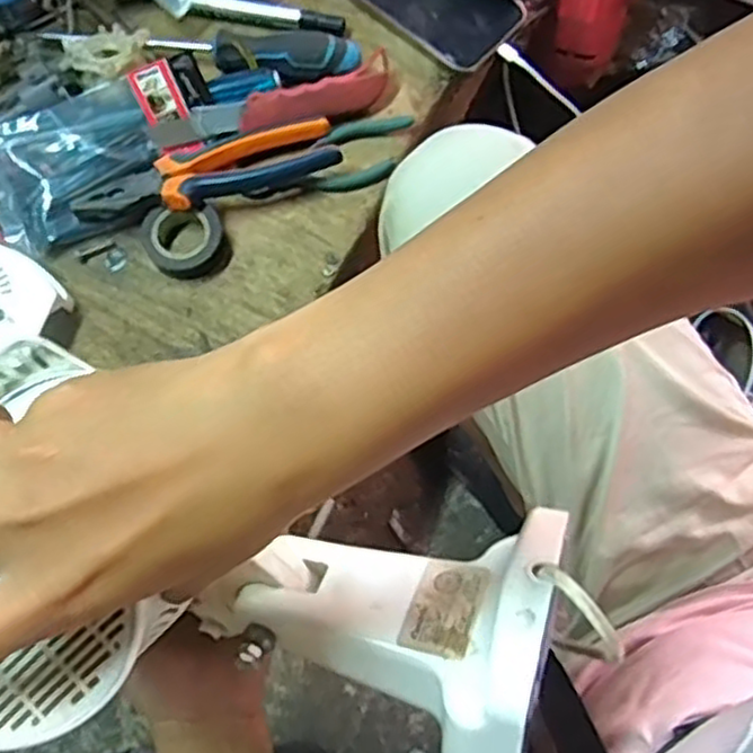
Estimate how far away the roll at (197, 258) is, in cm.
57.4
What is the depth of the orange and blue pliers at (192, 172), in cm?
57.7
